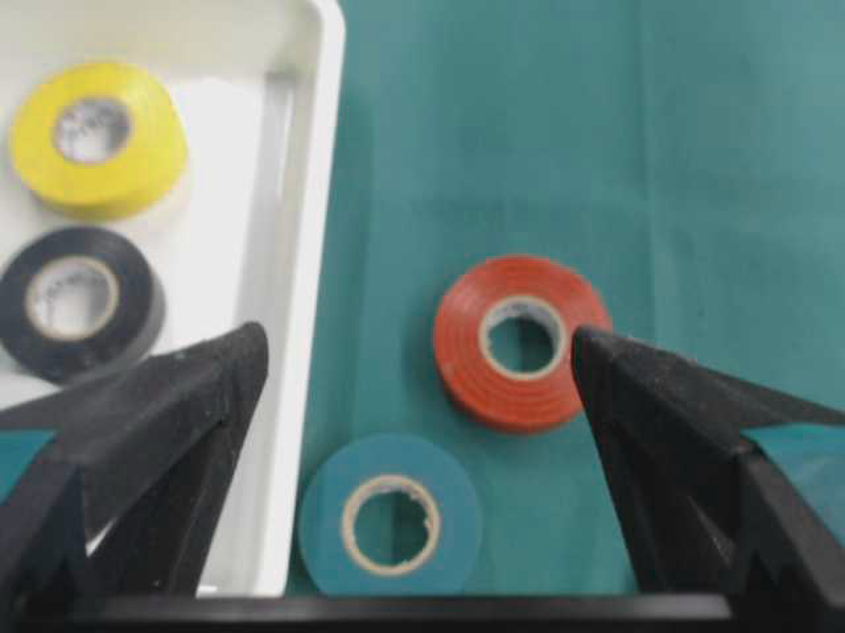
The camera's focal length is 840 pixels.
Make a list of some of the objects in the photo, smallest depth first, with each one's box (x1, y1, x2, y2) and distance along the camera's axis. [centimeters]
blue tape roll: [298, 435, 482, 596]; 32.4 cm
black tape roll: [0, 227, 165, 384]; 34.1 cm
red tape roll: [434, 256, 611, 434]; 35.0 cm
yellow tape roll: [11, 63, 187, 220]; 38.6 cm
white tray: [0, 0, 345, 595]; 40.5 cm

